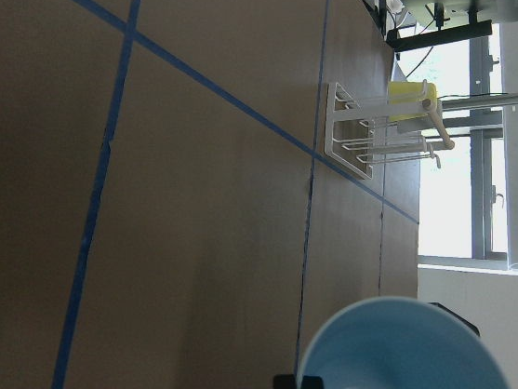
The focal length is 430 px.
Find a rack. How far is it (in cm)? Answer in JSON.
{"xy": [346, 128], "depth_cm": 84.4}
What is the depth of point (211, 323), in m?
0.47
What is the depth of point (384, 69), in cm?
108.5
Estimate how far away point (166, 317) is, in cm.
41.1
